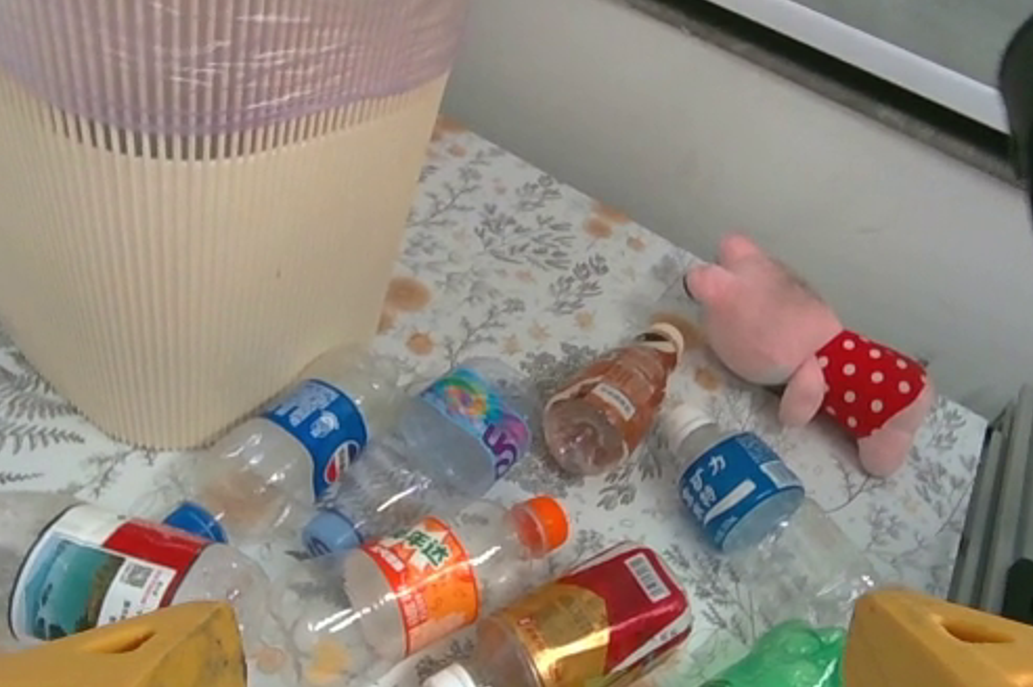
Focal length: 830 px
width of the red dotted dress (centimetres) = 6.6
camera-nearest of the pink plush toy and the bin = bin
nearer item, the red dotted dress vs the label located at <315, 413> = label
